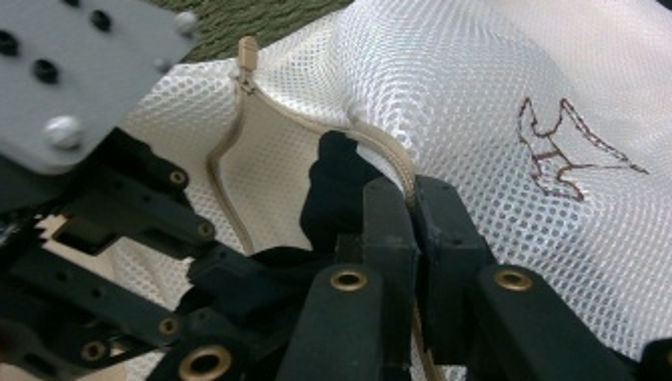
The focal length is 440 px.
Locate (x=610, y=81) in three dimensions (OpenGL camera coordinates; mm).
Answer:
(202, 80, -303)

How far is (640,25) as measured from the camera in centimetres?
33.1

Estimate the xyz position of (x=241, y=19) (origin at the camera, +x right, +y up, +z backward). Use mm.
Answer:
(-56, 102, -262)

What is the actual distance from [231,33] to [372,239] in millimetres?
223

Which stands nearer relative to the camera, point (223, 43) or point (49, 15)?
point (49, 15)

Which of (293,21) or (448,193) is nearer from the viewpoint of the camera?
(448,193)

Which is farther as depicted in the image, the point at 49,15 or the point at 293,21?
the point at 293,21

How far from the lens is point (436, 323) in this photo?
0.253 ft

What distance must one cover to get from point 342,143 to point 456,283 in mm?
80

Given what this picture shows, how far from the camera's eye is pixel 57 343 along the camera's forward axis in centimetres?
12.4

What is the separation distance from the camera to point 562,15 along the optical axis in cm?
34.3

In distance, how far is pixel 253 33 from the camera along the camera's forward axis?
0.273 metres

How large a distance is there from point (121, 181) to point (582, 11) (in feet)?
1.211

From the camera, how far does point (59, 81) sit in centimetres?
8.2

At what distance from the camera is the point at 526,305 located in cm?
6.2

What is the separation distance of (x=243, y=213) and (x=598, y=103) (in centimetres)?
25.3

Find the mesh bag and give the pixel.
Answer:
(564, 73)

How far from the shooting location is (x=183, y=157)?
0.638ft
